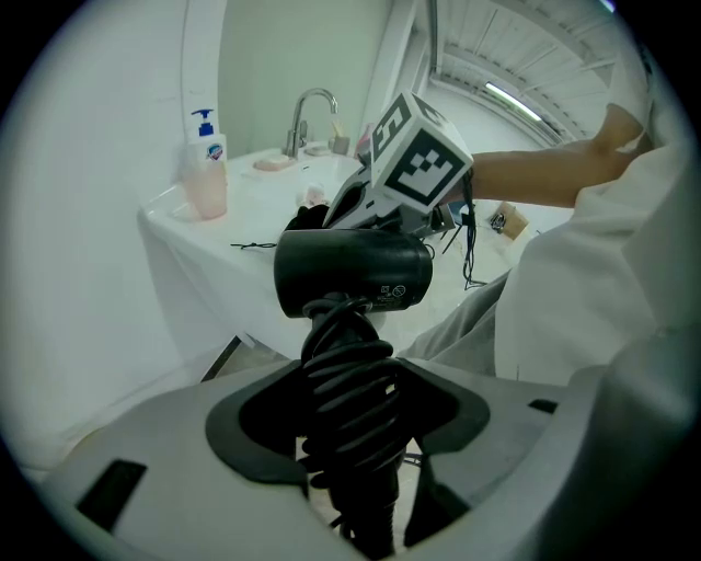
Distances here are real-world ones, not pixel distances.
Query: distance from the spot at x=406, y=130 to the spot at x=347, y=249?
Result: Around 91 mm.
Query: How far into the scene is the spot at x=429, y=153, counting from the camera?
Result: Around 95 mm.
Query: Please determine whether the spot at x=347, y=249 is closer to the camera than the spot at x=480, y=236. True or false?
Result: True.
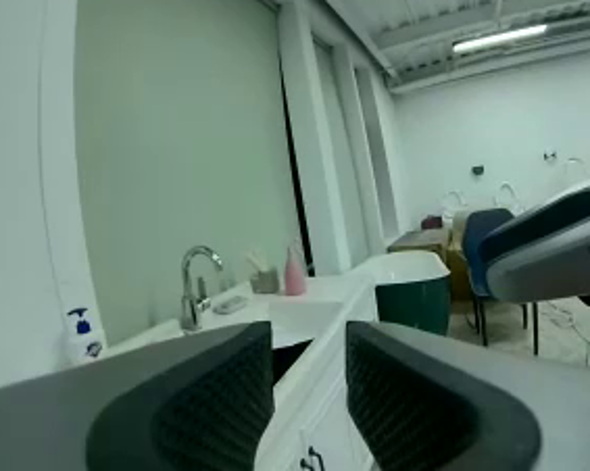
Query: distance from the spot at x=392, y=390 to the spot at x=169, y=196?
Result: Around 1200 mm.
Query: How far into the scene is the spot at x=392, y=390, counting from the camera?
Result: Around 91 mm.
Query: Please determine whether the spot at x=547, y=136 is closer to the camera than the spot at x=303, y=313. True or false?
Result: False.
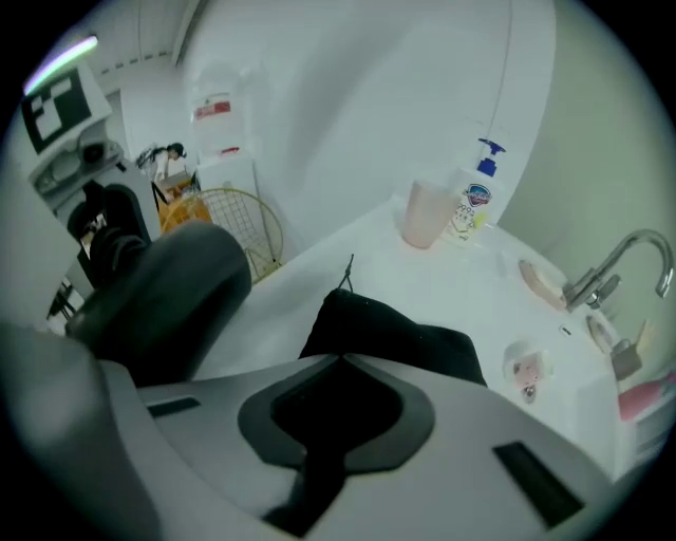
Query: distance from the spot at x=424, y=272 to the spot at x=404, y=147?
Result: Around 311 mm.
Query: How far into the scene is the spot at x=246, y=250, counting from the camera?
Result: Around 890 mm.
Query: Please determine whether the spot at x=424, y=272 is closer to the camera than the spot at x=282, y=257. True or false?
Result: True.
